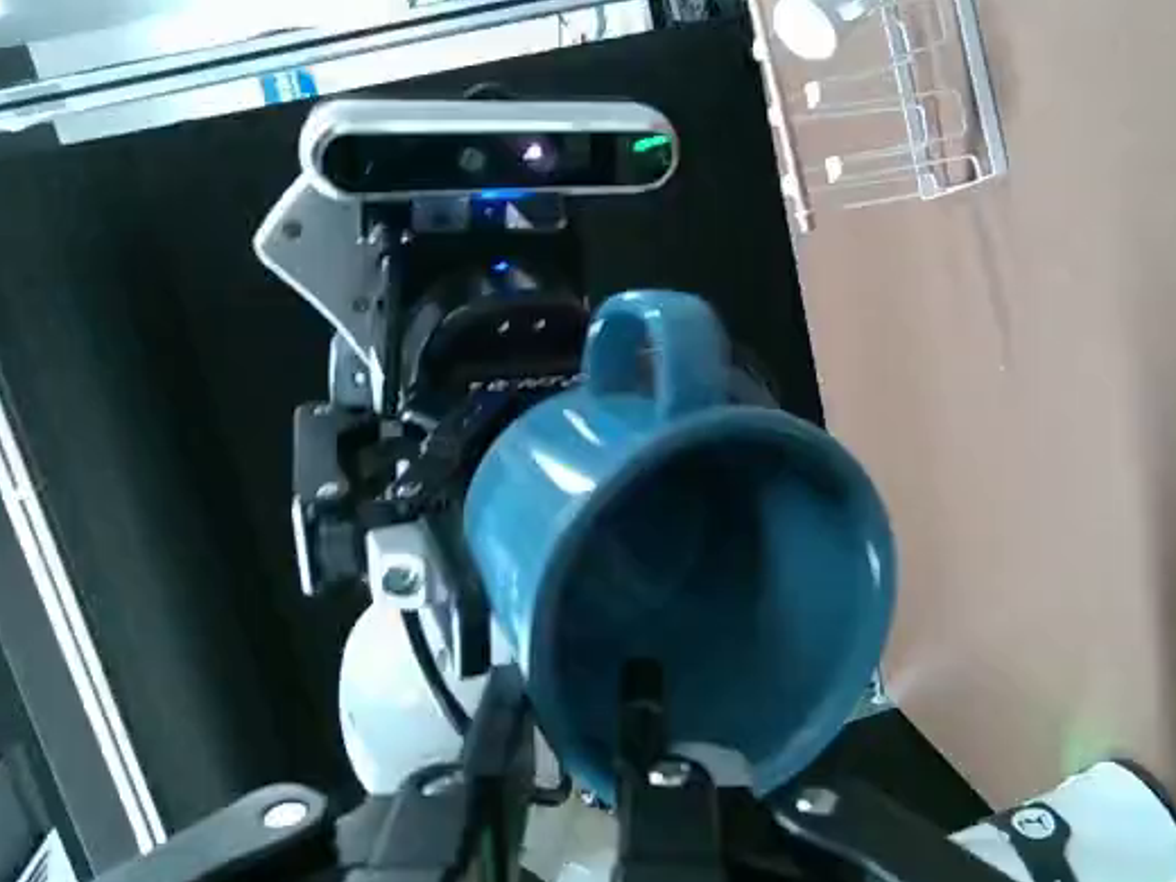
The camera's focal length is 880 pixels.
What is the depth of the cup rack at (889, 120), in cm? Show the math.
True size ≈ 21.0 cm
Edge pixels: (770, 101), (984, 54)
Size in the image = √((984 − 770)² + (101 − 54)²) = 219 px
Distance = focal length × true size ÷ size in the image = 880 × 21.0 ÷ 219 = 84.4 cm
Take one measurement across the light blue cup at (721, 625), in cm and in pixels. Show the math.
True size ≈ 8.5 cm
Edge pixels: (522, 417), (830, 739)
Size in the image = √((830 − 522)² + (739 − 417)²) = 446 px
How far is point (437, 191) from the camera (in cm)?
23.6
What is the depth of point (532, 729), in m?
0.152
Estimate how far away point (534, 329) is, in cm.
24.4
